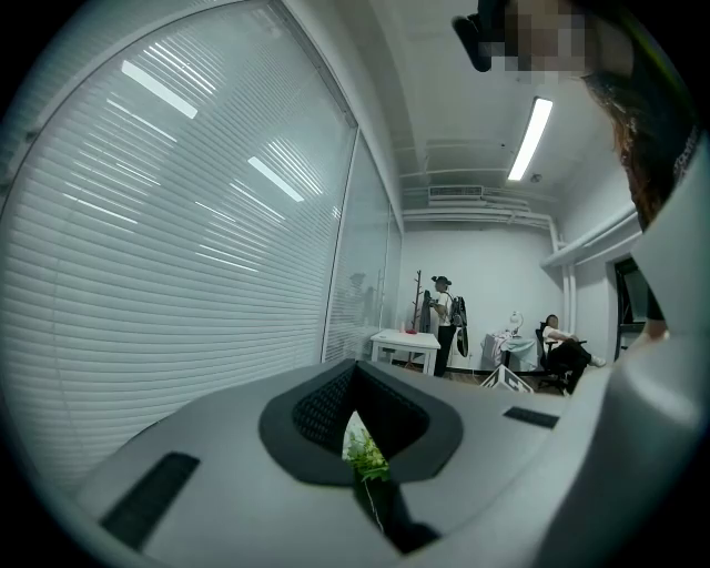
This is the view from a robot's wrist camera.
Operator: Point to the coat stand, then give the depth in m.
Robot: (416, 301), 2.5 metres
